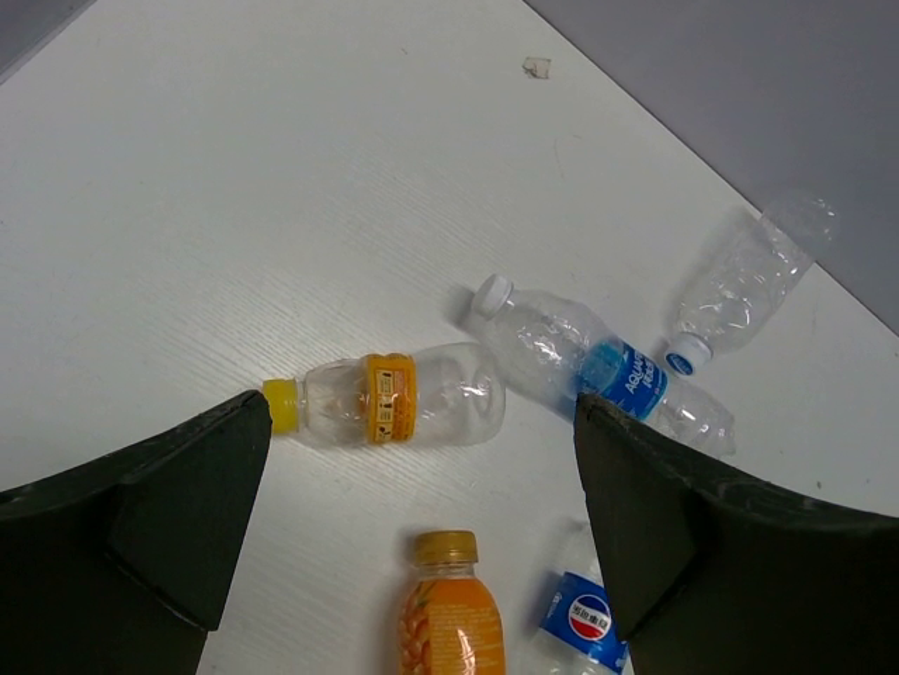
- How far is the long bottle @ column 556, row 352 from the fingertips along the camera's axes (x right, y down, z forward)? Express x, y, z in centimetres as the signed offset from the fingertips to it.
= (8.7, -1.0, 23.2)
